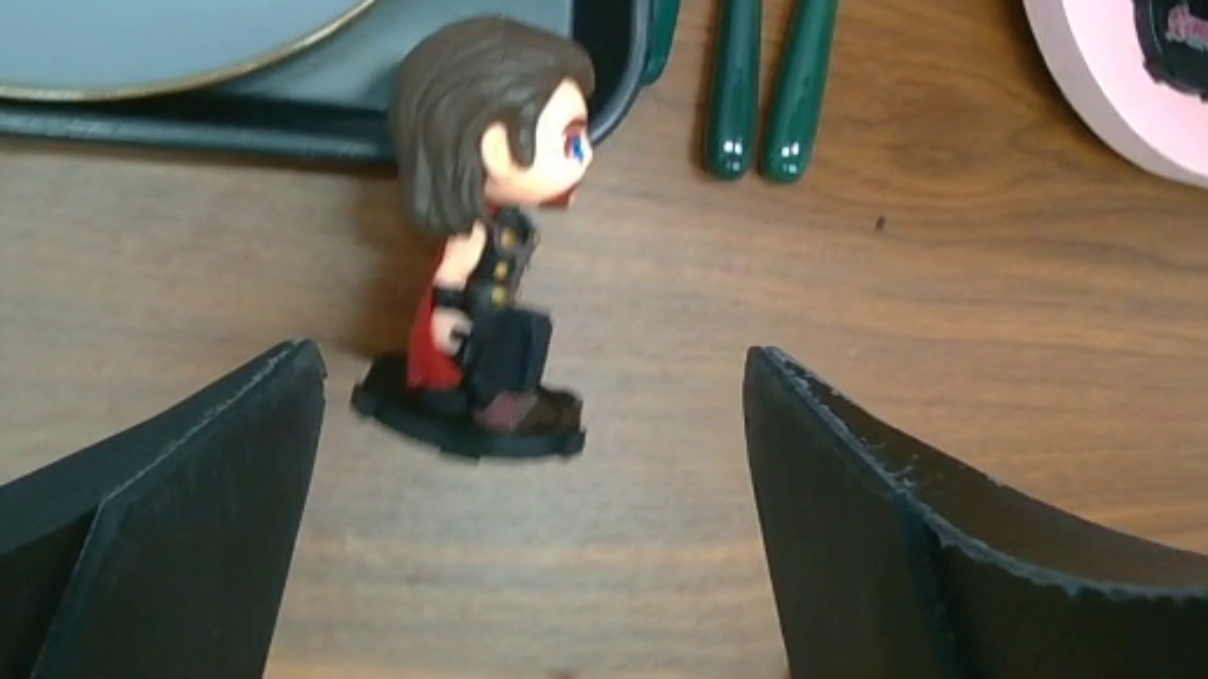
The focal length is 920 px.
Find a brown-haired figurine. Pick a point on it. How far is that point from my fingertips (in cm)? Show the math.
Where the fingertips would meet: at (530, 362), depth ≈ 14.8 cm
Brown-haired figurine: at (490, 92), depth ≈ 19.1 cm
Ahead = object depth − fingertip depth = 19.1 − 14.8 = 4.3 cm
Right of the fingertips ≈ -1.1 cm
Down from the fingertips ≈ -4.9 cm
Total distance = √(ahead² + right² + down²) = √(4.3² + (-1.1)² + (-4.9)²) = 6.6 cm
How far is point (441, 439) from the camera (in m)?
0.199
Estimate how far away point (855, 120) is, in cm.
29.5
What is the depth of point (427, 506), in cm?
25.0
